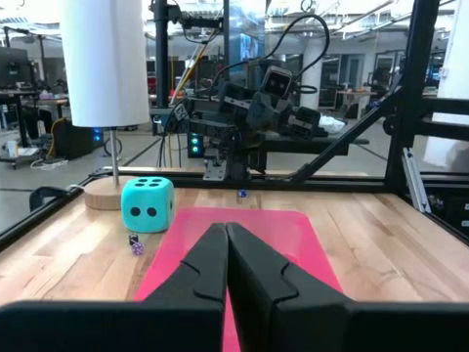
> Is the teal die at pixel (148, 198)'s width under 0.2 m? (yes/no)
yes
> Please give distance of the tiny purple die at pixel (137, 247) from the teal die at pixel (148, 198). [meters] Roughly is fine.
0.09 m
